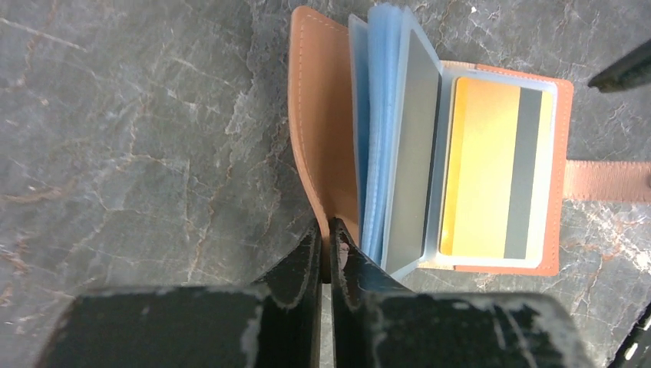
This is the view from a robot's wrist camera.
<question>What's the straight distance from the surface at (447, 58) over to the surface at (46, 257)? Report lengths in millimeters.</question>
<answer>205</answer>
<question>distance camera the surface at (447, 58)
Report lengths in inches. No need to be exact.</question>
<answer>7</answer>
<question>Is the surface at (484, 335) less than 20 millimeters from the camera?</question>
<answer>No.</answer>
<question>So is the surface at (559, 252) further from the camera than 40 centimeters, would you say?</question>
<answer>No.</answer>
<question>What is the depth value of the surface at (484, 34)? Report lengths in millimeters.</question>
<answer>172</answer>
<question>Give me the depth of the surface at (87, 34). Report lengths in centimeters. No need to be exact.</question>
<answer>14</answer>
